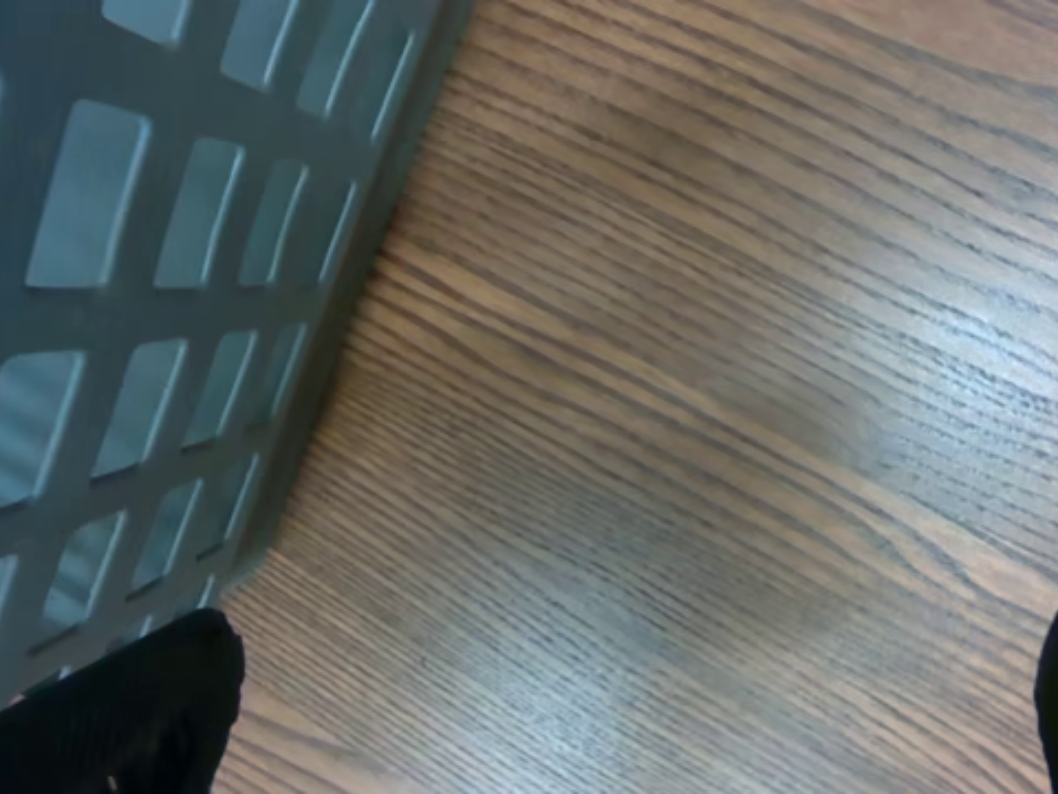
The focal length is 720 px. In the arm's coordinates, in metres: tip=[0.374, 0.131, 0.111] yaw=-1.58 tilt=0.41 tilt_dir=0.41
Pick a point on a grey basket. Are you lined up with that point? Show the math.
Grey basket: pixel (164, 142)
Going straight down, the gripper lands at: (688, 480)
Offset right in the picture ≈ -0.082 m
Offset up in the picture ≈ 0.074 m
Picture right, in the arm's axes = (cos(yaw), sin(yaw)) = (cos(-1.58), sin(-1.58)) = (-0.009, -1.000)
Picture up, in the arm's axes = (-sin(yaw), cos(yaw)) = (1.000, -0.009)
Move = offset right × picture right + offset up × picture up = -0.082 × (-0.009, -1.000) + 0.074 × (1.000, -0.009) = (0.075, 0.081) m
Goal = tip + move = (0.374, 0.131) + (0.075, 0.081) = (0.449, 0.212) m
Length of the move = √(0.075² + 0.081²) = 0.110 m
Lined up (within 0.02 m)? 0.110 ≥ 0.02, so no
